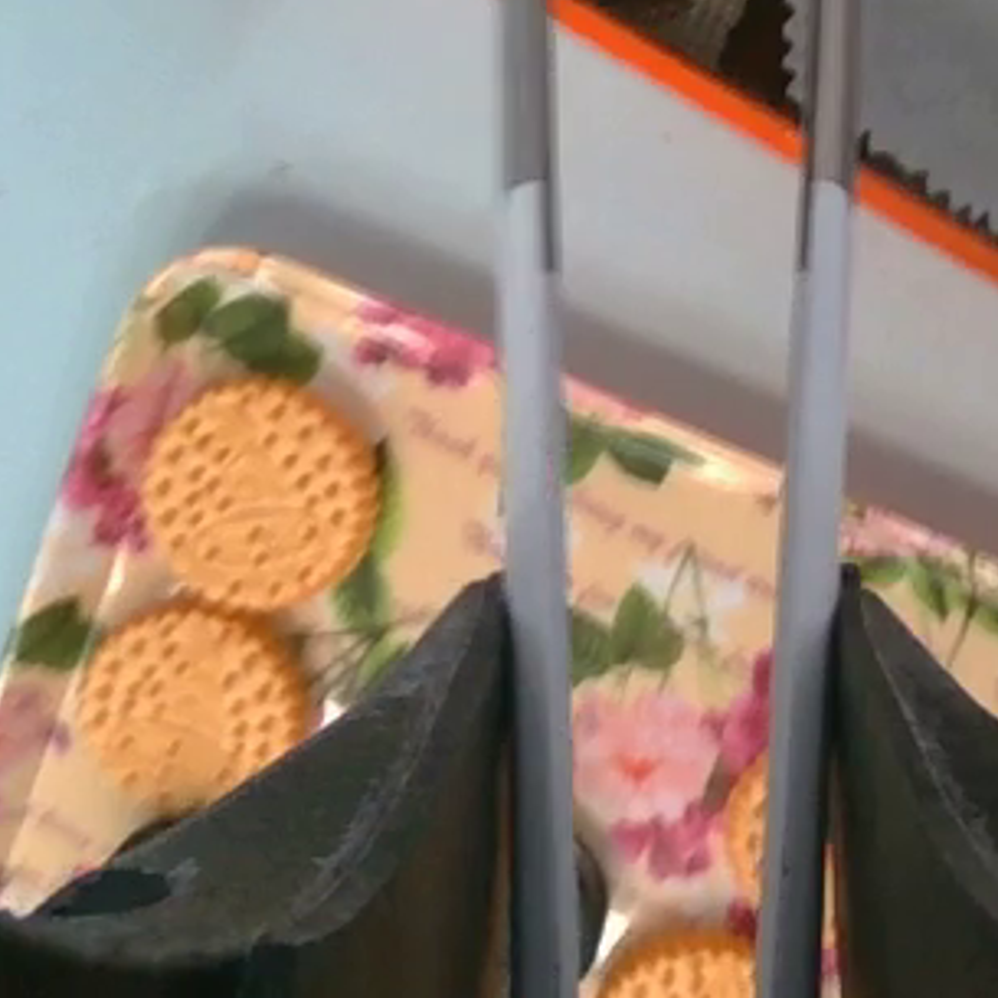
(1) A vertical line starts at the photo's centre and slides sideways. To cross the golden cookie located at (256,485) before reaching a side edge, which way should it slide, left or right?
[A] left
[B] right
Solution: A
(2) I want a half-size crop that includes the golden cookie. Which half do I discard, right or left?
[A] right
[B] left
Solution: A
